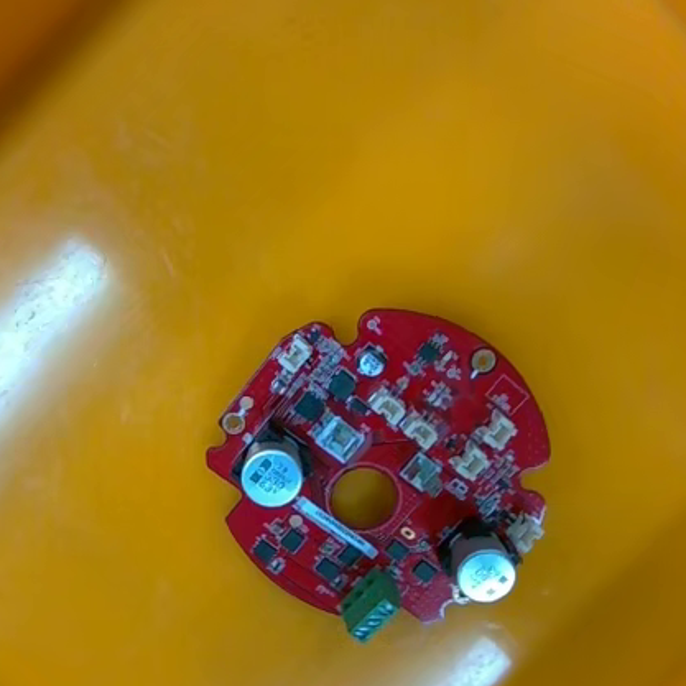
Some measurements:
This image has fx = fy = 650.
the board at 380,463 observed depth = 18 cm
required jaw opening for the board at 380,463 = 9 cm
